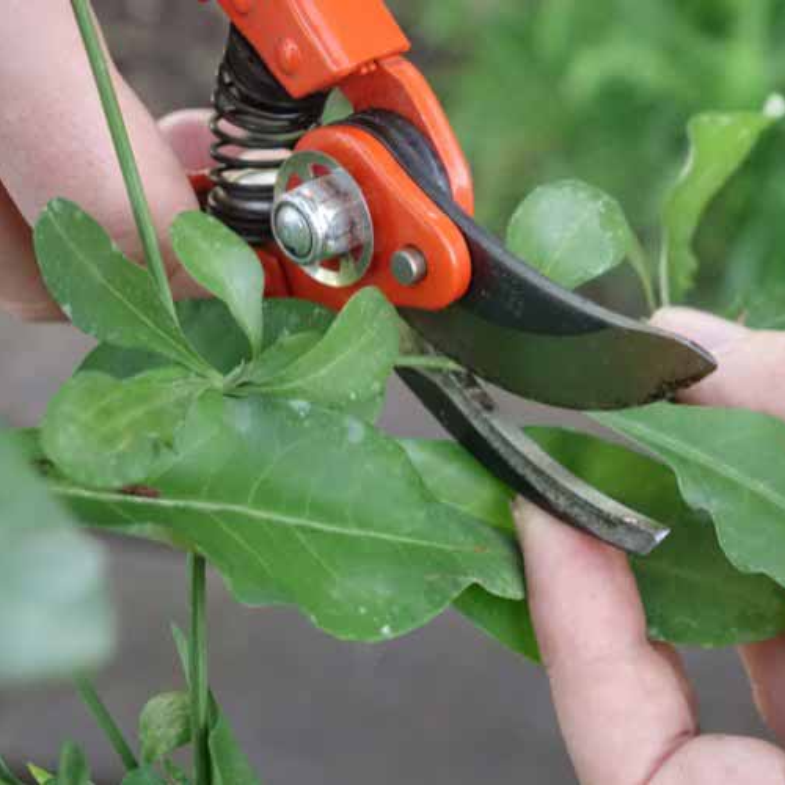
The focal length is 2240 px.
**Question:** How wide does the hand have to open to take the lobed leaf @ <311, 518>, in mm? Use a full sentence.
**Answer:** A gripper closing on the lobed leaf @ <311, 518> needs an opening of about 27 mm.

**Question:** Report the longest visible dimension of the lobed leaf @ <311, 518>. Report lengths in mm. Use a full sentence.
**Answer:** Based on the photo, the length of the lobed leaf @ <311, 518> is estimated at 67 mm.

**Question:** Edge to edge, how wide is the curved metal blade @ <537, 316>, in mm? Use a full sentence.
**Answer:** A gripper closing on the curved metal blade @ <537, 316> needs an opening of about 17 mm.

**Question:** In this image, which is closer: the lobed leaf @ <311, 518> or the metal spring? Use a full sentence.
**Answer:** Comparing the lobed leaf @ <311, 518> and the metal spring, the smaller distance from the camera belongs to the lobed leaf.

